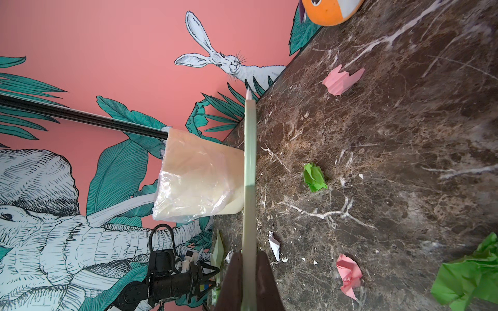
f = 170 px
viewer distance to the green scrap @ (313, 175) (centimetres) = 33.1
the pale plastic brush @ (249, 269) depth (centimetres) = 8.1
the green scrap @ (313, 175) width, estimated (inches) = 1.4
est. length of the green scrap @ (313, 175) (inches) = 2.1
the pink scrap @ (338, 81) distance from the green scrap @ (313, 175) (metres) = 0.166
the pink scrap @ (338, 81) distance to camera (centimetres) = 31.5
